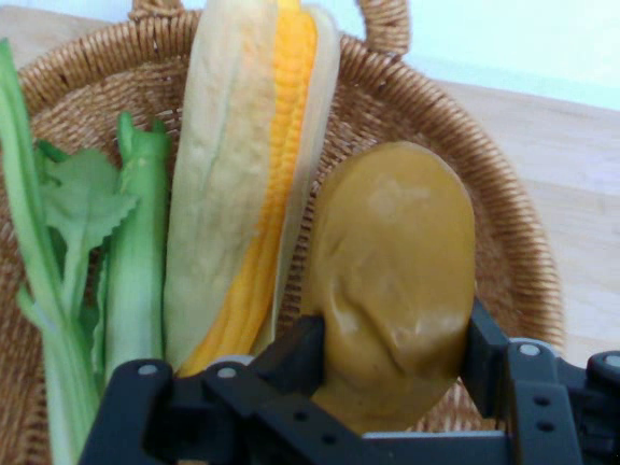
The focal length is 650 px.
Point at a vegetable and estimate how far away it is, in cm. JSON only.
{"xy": [396, 276], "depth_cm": 17.1}
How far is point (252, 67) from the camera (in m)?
0.217
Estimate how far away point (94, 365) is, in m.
0.248
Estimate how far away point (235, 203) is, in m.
0.231
